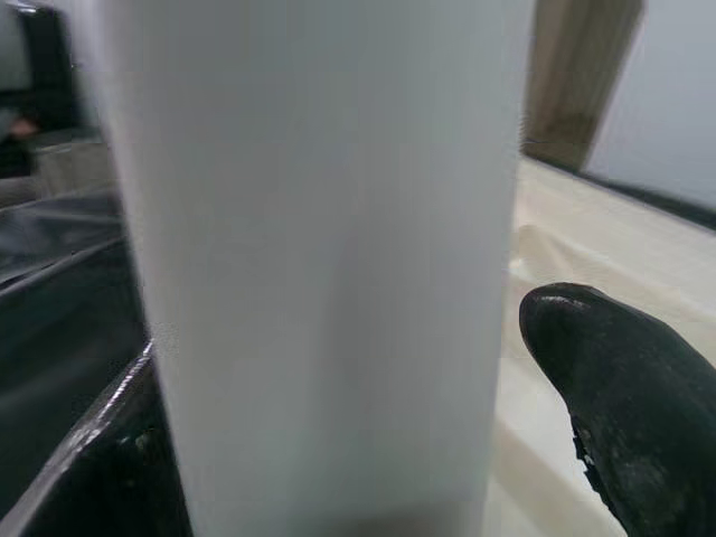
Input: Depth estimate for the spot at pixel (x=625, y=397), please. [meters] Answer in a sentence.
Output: The range from the camera to the spot at pixel (x=625, y=397) is 0.066 m.
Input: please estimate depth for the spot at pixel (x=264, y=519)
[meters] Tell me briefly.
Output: The depth of the spot at pixel (x=264, y=519) is 0.063 m.
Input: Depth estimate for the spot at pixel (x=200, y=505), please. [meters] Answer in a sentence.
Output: The spot at pixel (x=200, y=505) has a depth from the camera of 0.064 m.
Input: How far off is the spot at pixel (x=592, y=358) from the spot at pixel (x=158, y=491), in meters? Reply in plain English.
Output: Straight-line distance, the spot at pixel (x=158, y=491) to the spot at pixel (x=592, y=358): 0.069 m.
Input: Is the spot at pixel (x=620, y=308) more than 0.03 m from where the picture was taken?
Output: yes
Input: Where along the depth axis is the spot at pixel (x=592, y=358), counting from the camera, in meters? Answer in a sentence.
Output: From the viewpoint of this photo, the spot at pixel (x=592, y=358) is 0.073 m away.
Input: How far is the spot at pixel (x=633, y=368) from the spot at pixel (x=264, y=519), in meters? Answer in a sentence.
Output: The distance separating the spot at pixel (x=633, y=368) and the spot at pixel (x=264, y=519) is roughly 0.057 m.
